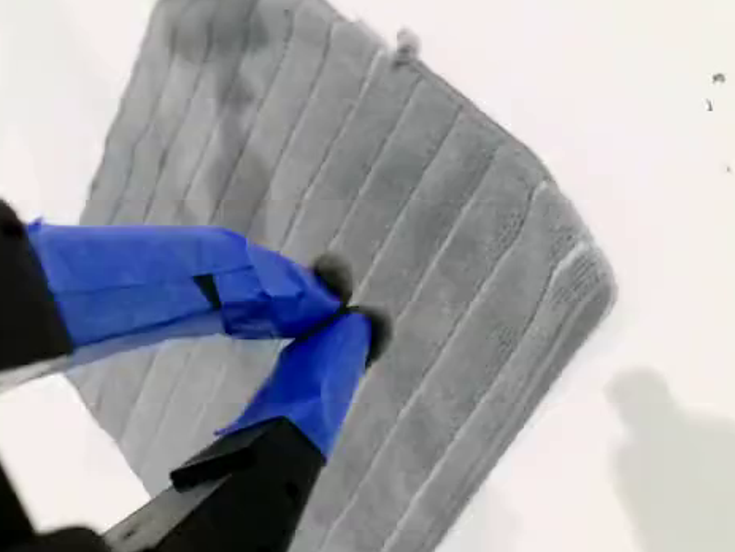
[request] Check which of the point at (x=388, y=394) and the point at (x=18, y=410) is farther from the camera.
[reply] The point at (x=18, y=410).
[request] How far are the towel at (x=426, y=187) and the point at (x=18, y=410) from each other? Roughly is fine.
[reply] 40 cm.
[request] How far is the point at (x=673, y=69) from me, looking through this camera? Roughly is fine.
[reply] 22 cm.
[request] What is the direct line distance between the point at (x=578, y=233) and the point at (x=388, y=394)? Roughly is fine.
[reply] 11 cm.
